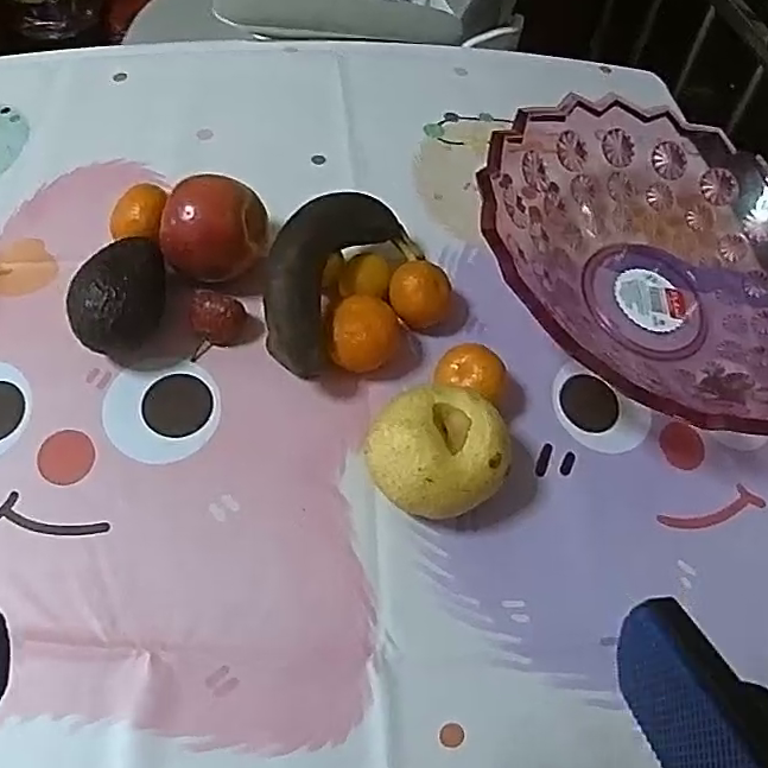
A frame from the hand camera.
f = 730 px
> Would the avocado at pixel (x=114, y=303) go between two walls 1 in apart?
No
> What's the camera depth reading for the avocado at pixel (x=114, y=303)? Use inches. Digits only.
15.4
> camera to the red apple at pixel (x=213, y=233) distance pls
Use inches. Digits only.
16.1
